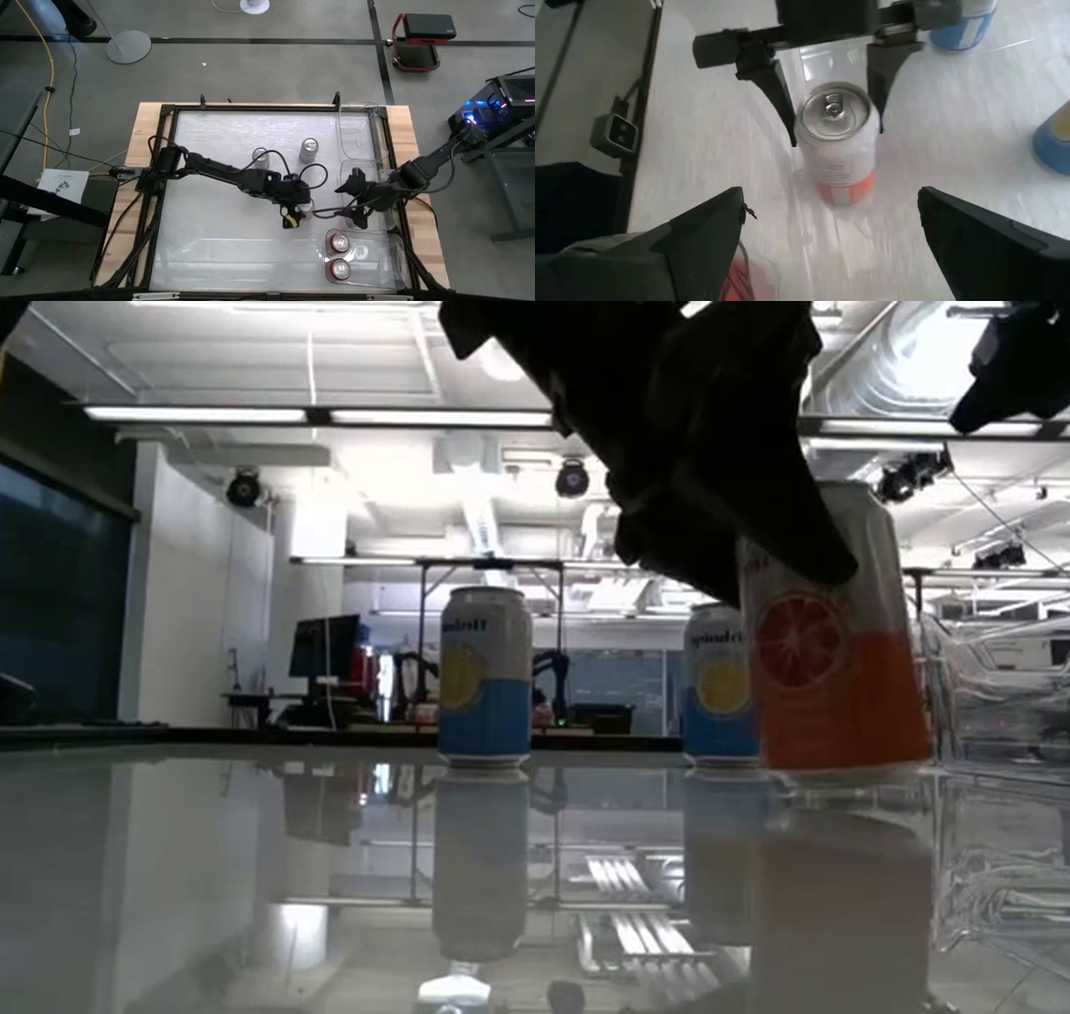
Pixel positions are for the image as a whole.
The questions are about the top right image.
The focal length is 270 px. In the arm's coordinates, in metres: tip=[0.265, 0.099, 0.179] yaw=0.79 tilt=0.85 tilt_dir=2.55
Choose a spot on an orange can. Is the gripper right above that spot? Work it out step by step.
Orange can: pixel (837, 143)
Where the gripper would land: (856, 254)
Gap right in the picture: about -0.003 m
Gap up in the picture: about 0.064 m
Picture right, in the arm's axes = (cos(yaw), sin(yaw)) = (cos(0.79), sin(0.79)) = (0.704, 0.710)
Picture up, in the arm's axes = (-sin(yaw), cos(yaw)) = (-0.710, 0.704)
Move = gap right * picture right + gap up * picture up = -0.003 * (0.704, 0.710) + 0.064 * (-0.710, 0.704) = (-0.048, 0.043) m
New position = tip + move = (0.265, 0.099) + (-0.048, 0.043) = (0.217, 0.142) m
Distance to move = sqrt((-0.048)^2 + 0.043^2) = 0.064 m
Lined up (within 0.02 m)? 0.064 >= 0.02, so no
